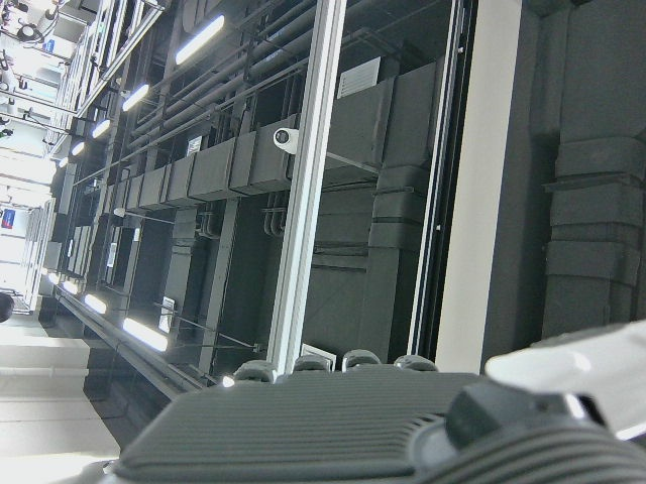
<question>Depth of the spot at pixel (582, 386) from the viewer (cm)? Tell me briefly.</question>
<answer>9.2cm or so.</answer>
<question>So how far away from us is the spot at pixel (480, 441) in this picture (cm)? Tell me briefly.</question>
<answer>8.2cm from the camera.</answer>
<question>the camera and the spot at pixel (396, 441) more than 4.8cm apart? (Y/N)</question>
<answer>Y</answer>
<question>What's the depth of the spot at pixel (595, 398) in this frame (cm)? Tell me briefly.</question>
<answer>Roughly 9.2cm from the viewpoint.</answer>
